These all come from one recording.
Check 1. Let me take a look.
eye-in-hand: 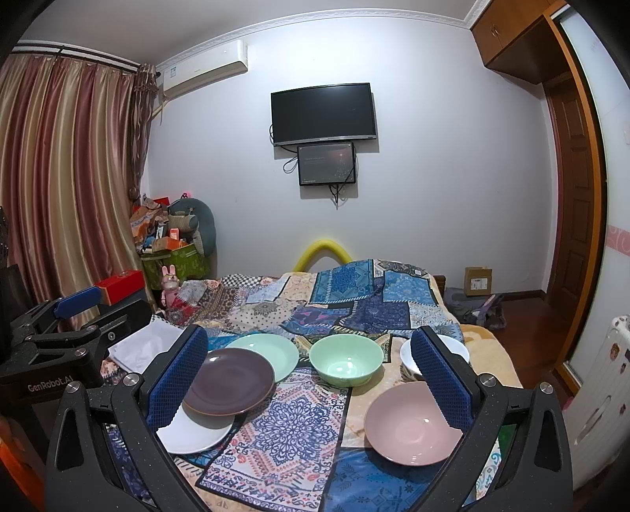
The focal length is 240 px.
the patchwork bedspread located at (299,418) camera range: 34.8 cm
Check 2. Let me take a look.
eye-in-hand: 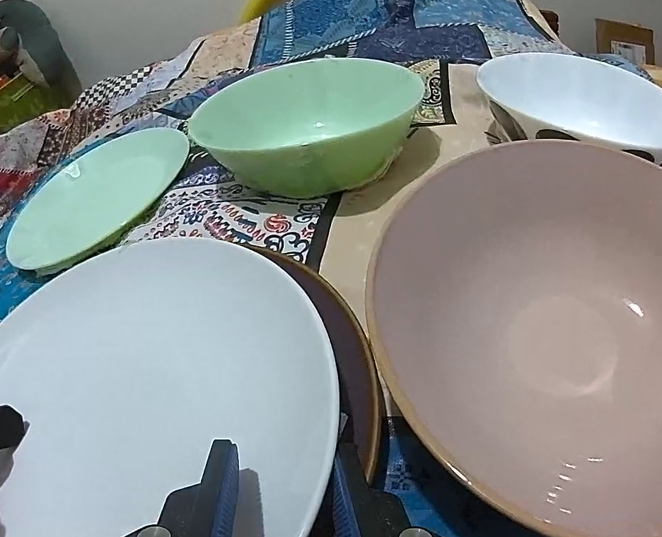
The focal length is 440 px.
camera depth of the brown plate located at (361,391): 13.9 cm
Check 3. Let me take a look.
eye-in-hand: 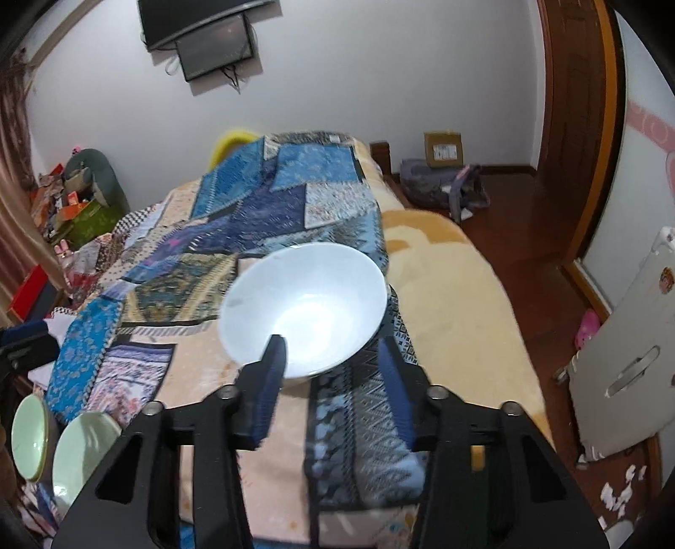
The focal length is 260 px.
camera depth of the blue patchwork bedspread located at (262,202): 48.6 cm
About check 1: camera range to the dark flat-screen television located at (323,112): 147.5 cm
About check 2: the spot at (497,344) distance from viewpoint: 16.3 cm
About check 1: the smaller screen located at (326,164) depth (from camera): 157.7 cm
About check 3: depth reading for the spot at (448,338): 18.7 cm
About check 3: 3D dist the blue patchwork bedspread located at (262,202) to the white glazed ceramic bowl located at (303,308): 30.5 cm
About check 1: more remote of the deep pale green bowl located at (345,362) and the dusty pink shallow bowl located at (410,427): the deep pale green bowl
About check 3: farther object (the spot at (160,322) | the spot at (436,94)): the spot at (436,94)
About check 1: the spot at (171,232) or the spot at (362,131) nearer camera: the spot at (362,131)
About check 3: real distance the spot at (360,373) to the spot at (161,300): 27.5 cm
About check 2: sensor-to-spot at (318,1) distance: 70.1 cm
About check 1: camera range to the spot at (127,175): 165.4 cm
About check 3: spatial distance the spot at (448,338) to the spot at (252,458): 17.9 cm
